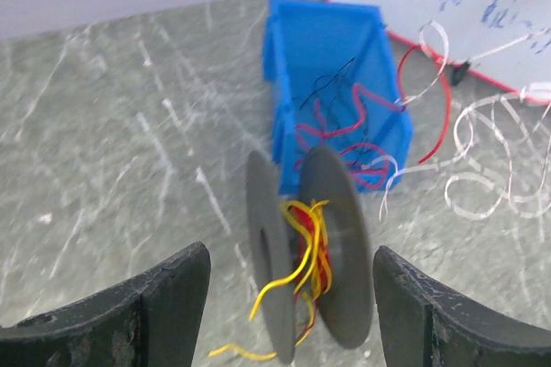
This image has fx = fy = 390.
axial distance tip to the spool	7 centimetres
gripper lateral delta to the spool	right 4 centimetres
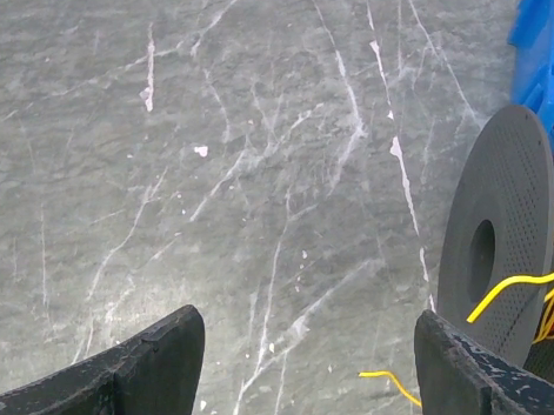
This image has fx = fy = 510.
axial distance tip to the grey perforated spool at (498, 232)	12 centimetres
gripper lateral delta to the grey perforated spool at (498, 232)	right 11 centimetres
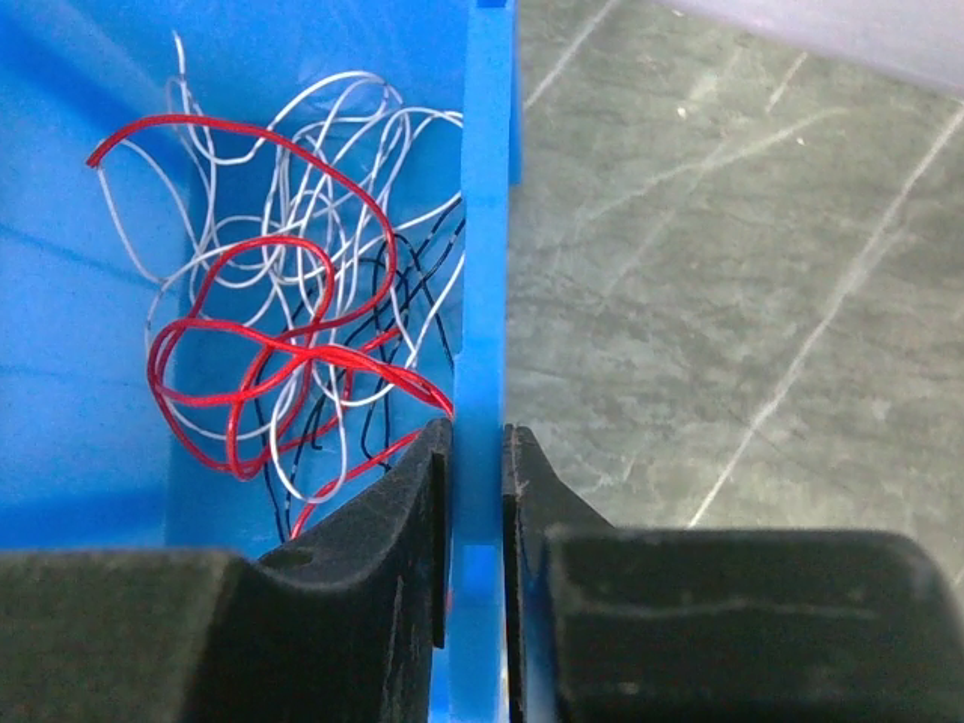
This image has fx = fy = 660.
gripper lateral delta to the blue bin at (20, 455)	left 13 centimetres
